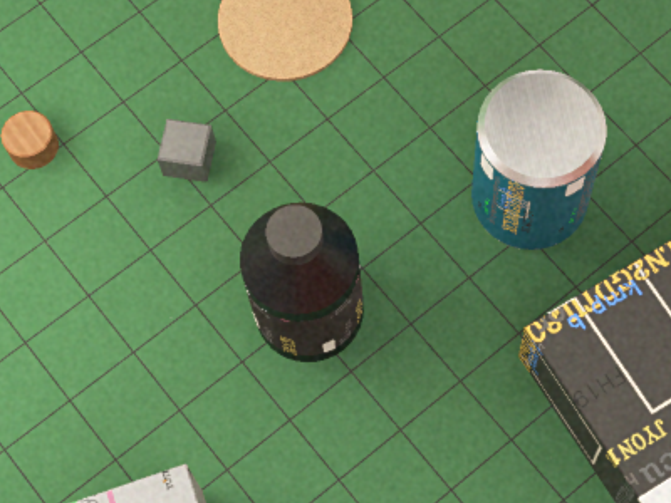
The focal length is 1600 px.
How far does the bottle located at (302, 280) sit from the coaster located at (286, 20)?
1) 9.7 inches
2) 20.6 inches
Answer: 1
So how far away from us is the can located at (535, 158) in this picture?
1) 35.3 inches
2) 76.3 inches
3) 16.3 inches
4) 7.5 inches
Answer: 1
Could you check which is nearer to the camera, the coaster located at (286, 20) or the point at (656, 378)?
1) the point at (656, 378)
2) the coaster located at (286, 20)
Answer: 1
Say whether the bottle located at (302, 280) is located less than 20 inches from the camera that shot this.
1) No
2) Yes
Answer: 1
